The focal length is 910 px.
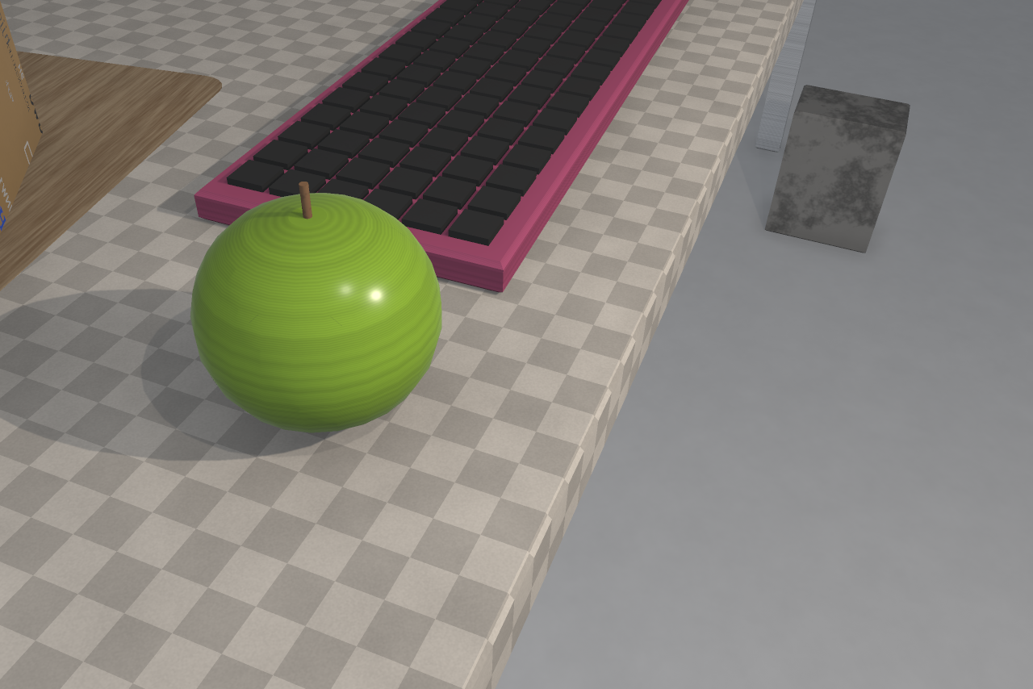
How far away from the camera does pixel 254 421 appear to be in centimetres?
28.2

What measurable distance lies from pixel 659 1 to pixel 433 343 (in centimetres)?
35.4

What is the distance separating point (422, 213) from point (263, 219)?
0.336 ft

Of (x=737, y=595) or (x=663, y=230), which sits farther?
(x=737, y=595)

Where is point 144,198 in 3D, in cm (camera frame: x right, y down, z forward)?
(-15.4, -6.0, 37.7)

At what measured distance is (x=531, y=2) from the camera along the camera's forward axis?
0.522 metres

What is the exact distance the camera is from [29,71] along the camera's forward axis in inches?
18.32

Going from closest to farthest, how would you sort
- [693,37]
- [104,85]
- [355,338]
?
1. [355,338]
2. [104,85]
3. [693,37]

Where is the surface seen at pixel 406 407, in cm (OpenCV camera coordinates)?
(-3.5, 2.0, 28.9)

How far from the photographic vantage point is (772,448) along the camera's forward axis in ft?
4.188

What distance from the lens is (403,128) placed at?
1.303ft

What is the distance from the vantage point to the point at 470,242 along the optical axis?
337 mm

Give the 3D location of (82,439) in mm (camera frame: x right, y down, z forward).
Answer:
(-130, 28, 273)

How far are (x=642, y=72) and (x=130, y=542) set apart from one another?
0.358 meters

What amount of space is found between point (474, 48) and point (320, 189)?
0.155m

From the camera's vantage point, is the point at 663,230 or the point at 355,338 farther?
the point at 663,230

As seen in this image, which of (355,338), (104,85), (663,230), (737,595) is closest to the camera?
(355,338)

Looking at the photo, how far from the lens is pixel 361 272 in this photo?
0.791 ft

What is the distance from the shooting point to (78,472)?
10.36 inches

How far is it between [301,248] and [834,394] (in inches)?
49.30

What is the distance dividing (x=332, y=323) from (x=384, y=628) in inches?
3.08

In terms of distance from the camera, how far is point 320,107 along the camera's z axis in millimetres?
410
